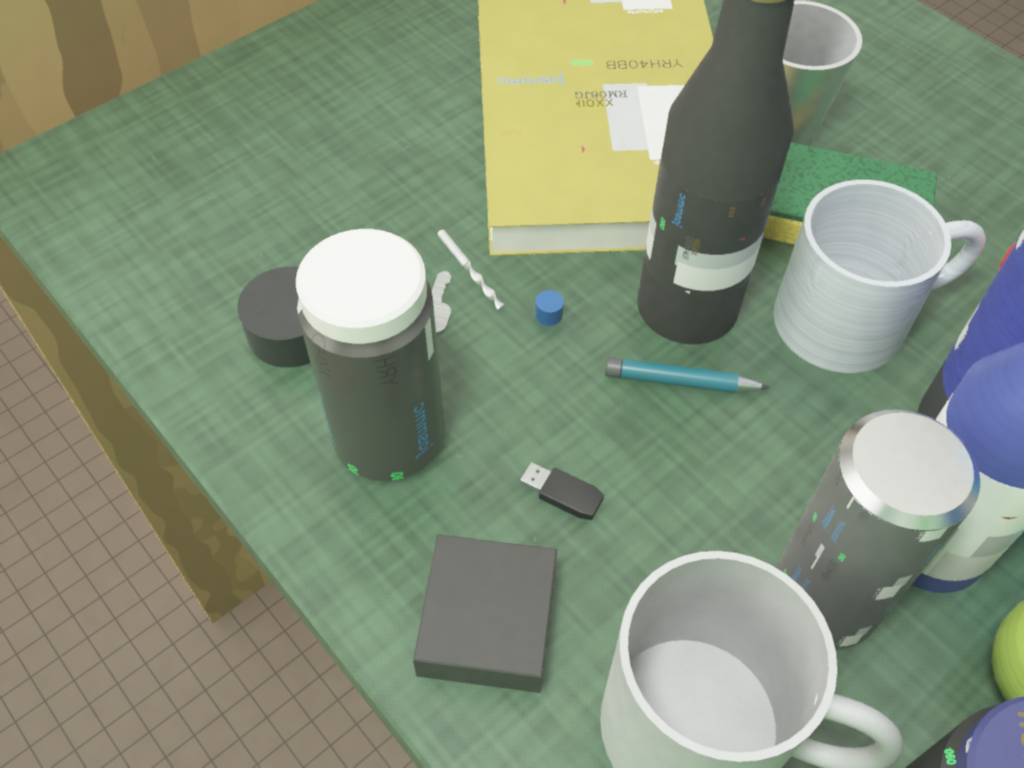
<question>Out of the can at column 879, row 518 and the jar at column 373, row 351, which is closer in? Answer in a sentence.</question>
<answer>Between the can at column 879, row 518 and the jar at column 373, row 351, the one more in the foreground is the can.</answer>
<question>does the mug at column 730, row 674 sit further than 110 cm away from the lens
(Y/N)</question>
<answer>N</answer>
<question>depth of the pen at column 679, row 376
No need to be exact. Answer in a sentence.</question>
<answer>The camera sees the pen at column 679, row 376 at a depth of 56 cm.</answer>
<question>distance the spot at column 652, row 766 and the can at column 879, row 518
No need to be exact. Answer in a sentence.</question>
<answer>The distance separating the spot at column 652, row 766 and the can at column 879, row 518 is roughly 13 cm.</answer>
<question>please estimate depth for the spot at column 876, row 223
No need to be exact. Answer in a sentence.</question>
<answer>From where the picture was taken, the spot at column 876, row 223 is about 58 cm away.</answer>
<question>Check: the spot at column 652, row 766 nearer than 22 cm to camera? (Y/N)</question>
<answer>N</answer>
